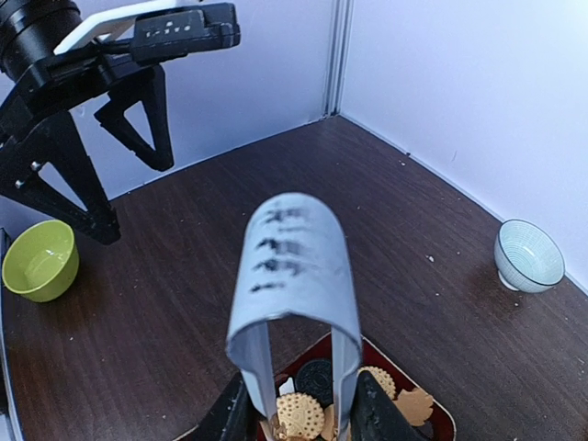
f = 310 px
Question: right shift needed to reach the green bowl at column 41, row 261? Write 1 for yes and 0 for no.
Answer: 0

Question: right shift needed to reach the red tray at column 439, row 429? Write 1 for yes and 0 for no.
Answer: 1

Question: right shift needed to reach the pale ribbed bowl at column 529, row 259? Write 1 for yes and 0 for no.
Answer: 1

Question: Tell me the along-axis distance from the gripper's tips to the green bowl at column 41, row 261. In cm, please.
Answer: 20.0

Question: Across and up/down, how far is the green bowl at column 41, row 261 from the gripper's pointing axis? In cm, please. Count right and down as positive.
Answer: [-34.3, 9.1]

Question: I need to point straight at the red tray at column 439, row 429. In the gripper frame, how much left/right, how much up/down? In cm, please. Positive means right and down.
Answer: [12.9, 18.2]

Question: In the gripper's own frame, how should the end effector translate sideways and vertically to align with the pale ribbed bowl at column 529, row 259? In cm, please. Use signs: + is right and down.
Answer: [32.8, 11.1]

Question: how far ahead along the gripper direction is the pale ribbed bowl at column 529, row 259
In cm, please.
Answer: 24.4

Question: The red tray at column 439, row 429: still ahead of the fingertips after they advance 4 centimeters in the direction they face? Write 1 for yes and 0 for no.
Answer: 1

